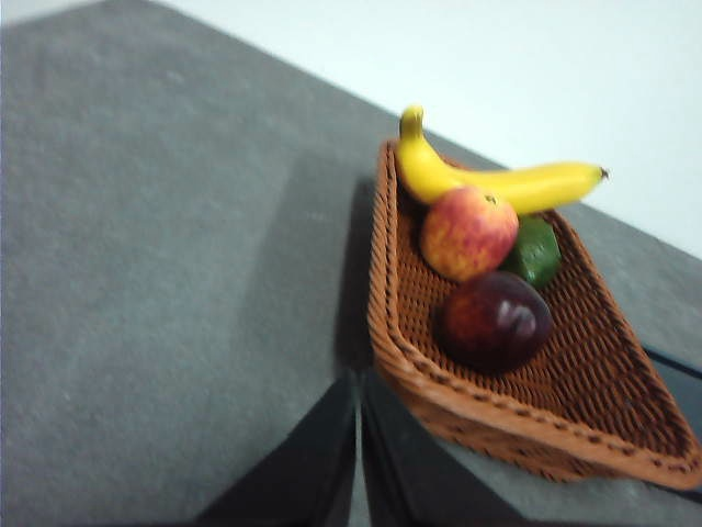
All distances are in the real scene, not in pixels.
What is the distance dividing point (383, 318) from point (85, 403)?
0.132 m

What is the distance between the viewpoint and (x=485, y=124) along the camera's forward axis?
71.5cm

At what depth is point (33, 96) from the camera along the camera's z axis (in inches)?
13.87

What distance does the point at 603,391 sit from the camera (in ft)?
1.050

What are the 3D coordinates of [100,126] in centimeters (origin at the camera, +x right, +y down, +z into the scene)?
(-18.7, -9.9, 36.1)

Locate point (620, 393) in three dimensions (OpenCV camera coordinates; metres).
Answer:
(0.162, 0.081, 0.312)

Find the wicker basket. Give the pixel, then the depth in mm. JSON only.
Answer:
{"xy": [517, 423], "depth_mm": 224}

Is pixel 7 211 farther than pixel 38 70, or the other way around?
pixel 38 70

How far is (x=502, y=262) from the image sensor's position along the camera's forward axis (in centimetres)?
40.2

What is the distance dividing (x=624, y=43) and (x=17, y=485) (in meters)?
0.746

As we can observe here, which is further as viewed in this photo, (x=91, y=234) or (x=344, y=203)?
(x=344, y=203)

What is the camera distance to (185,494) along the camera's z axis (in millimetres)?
198

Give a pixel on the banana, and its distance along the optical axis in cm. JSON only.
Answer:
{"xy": [483, 180], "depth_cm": 41.9}

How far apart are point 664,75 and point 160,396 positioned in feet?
2.386

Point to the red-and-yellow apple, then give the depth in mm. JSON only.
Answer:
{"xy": [468, 233], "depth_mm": 357}

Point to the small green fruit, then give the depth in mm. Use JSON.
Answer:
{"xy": [536, 250], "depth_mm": 392}

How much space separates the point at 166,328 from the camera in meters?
0.253

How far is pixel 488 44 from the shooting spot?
0.648m

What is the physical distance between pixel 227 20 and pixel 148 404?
22.46 inches

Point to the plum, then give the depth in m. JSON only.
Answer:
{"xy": [496, 318], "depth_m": 0.284}

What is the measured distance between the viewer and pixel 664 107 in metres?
0.687

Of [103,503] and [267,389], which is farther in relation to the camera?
[267,389]
